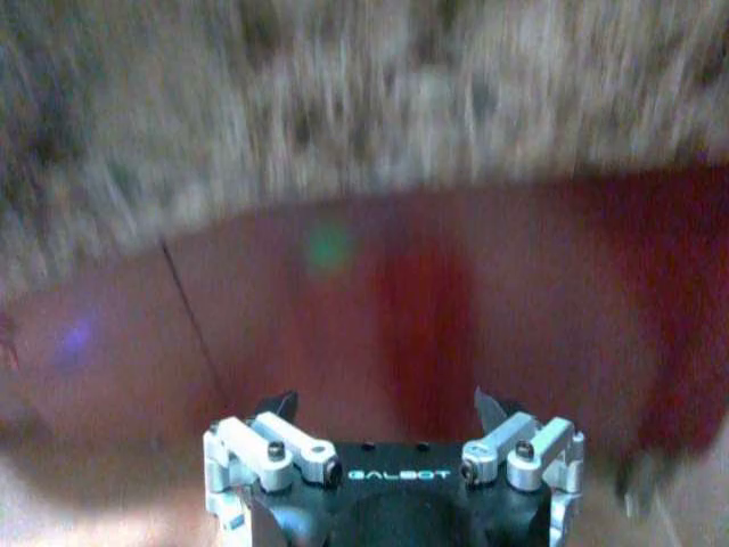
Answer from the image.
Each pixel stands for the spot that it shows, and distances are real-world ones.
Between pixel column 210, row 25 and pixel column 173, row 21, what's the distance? Roughly 29 mm in a straight line.
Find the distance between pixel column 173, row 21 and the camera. Depth: 312 mm.
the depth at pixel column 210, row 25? 324 mm from the camera.
